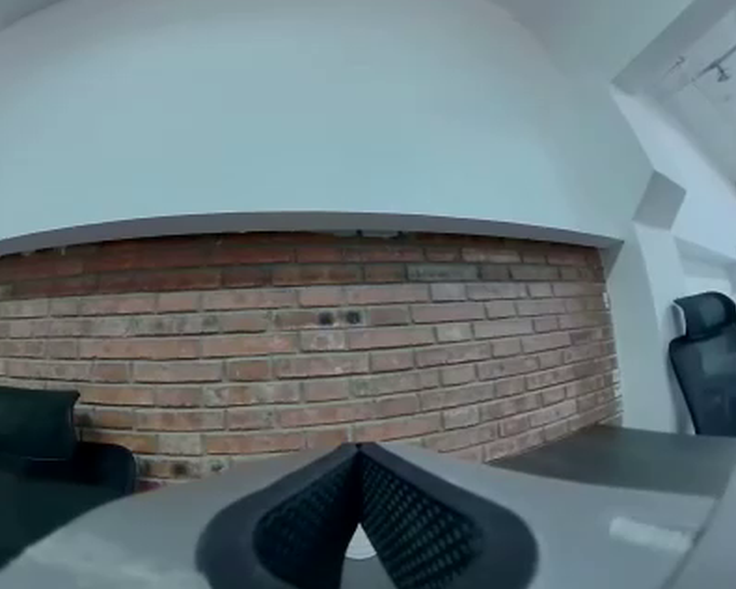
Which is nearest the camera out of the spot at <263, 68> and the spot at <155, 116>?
spot at <155, 116>
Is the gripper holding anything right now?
No, the gripper does not appear to be holding anything.
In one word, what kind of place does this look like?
Office
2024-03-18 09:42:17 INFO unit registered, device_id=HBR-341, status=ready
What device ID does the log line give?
HBR-341
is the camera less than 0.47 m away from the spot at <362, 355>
no
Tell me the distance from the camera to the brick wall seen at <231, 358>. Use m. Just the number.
0.608
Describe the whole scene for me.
A dark gripper with textured fingers points out over a pale grey surface. Behind it is an exposed brick wall with a smooth white wall above it. Dark chairs are partly visible at the left and right sides.
